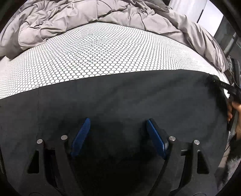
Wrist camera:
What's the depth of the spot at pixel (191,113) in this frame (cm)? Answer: 15.0 cm.
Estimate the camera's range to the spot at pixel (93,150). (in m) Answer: 0.107 m.
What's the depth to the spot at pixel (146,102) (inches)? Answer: 6.1 in.
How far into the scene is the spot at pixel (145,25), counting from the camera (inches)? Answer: 14.0 in.
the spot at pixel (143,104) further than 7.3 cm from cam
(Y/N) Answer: Y.
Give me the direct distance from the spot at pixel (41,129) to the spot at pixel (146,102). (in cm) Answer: 18.3 cm.
